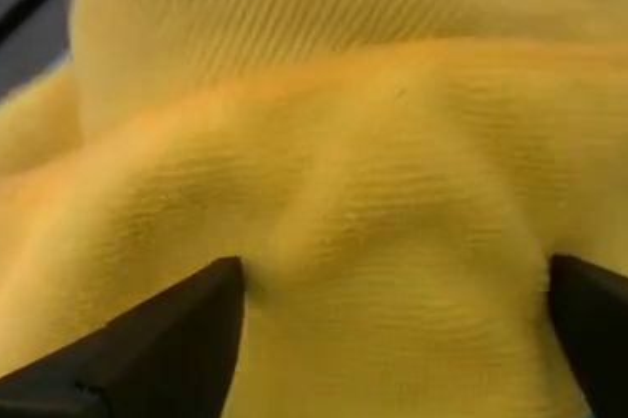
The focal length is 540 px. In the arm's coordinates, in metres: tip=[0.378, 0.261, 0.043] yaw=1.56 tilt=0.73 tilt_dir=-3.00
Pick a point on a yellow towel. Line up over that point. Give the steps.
Yellow towel: at (402, 90)
Where the gripper would land: (395, 290)
Offset right in the picture ≈ 0.004 m
Offset up in the picture ≈ 0.030 m
Picture right, in the arm's axes = (cos(yaw), sin(yaw)) = (cos(1.56), sin(1.56)) = (0.011, 1.000)
Picture up, in the arm's axes = (-sin(yaw), cos(yaw)) = (-1.000, 0.011)
Move = offset right × picture right + offset up × picture up = 0.004 × (0.011, 1.000) + 0.030 × (-1.000, 0.011) = (-0.030, 0.004) m
Goal = tip + move = (0.378, 0.261) + (-0.030, 0.004) = (0.348, 0.265) m
Distance to move = √((-0.030)² + 0.004²) = 0.030 m
Lined up to begin with (within 0.02 m)? 0.030 ≥ 0.02, so no
